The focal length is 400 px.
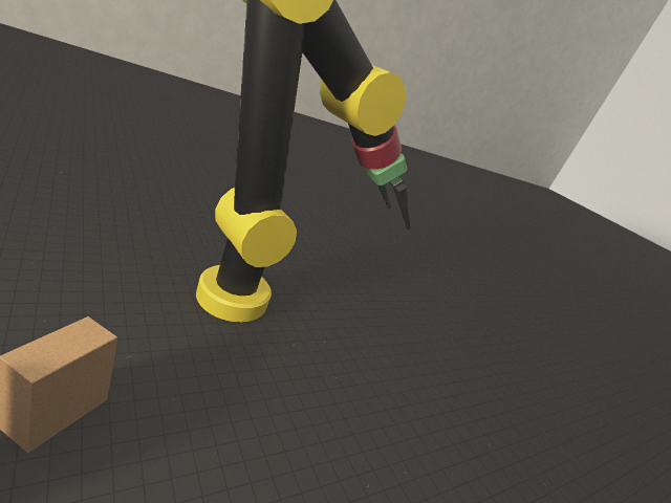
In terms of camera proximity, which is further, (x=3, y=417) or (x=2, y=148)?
(x=2, y=148)

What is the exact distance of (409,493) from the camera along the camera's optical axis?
0.462 meters

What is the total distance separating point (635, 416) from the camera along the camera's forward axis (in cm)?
79.9

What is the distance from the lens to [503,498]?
19.85 inches

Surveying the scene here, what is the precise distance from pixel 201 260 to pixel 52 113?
721 mm

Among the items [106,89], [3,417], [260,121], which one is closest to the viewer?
[3,417]

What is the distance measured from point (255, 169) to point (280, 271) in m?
0.310

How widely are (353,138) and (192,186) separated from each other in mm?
522

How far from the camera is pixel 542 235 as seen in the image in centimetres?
202.0

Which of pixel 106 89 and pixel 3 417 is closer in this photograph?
pixel 3 417

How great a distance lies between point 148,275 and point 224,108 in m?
1.458

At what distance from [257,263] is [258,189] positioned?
0.362 feet

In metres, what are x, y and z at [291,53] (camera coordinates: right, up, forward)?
(-0.048, 0.220, 0.444)

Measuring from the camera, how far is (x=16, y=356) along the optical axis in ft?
1.092

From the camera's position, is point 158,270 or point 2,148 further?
point 2,148

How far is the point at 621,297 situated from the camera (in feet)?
5.061

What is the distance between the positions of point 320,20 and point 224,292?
1.268ft

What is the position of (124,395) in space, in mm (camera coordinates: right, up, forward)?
(-231, -158, 437)

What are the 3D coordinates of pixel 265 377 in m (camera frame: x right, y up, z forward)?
(-0.093, -0.169, 0.534)

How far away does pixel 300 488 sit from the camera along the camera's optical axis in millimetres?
419

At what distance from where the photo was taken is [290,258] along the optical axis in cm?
84.6

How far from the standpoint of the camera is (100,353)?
377mm

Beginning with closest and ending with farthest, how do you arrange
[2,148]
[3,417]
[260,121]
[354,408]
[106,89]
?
[3,417] < [260,121] < [354,408] < [2,148] < [106,89]
